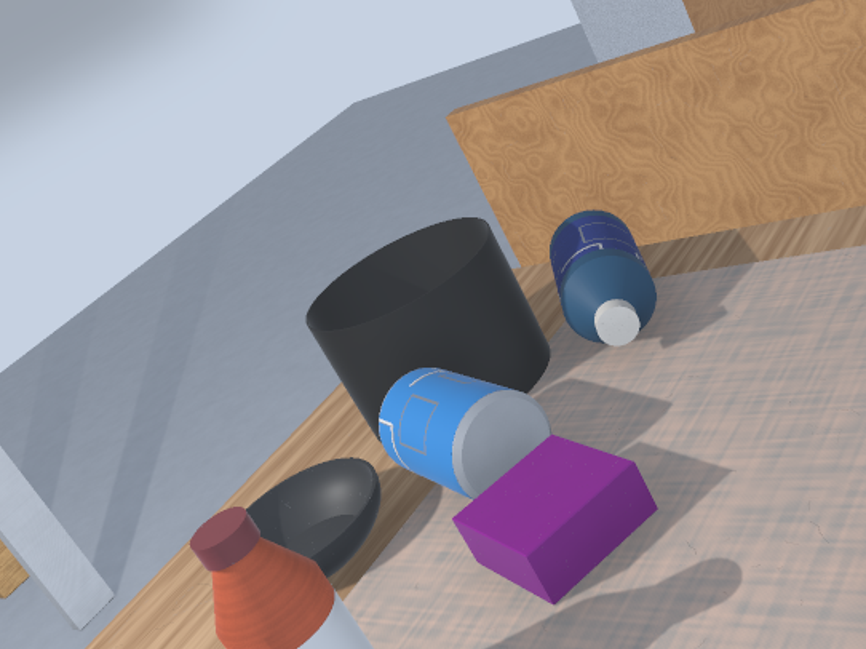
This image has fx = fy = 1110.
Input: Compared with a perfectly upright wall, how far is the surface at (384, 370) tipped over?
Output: 0 degrees
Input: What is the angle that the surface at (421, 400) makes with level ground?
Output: 18 degrees
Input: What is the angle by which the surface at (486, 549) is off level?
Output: 90 degrees
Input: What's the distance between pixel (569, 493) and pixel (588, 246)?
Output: 26 cm
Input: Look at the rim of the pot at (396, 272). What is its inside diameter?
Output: 16 cm
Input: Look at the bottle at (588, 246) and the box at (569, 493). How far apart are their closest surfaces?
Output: 11 cm
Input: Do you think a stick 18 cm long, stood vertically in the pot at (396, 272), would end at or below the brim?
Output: nope
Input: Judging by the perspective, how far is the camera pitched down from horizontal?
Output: 21 degrees
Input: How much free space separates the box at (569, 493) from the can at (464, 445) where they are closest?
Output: 2 cm
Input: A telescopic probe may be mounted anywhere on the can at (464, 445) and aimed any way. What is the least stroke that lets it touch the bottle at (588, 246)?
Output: 8 cm
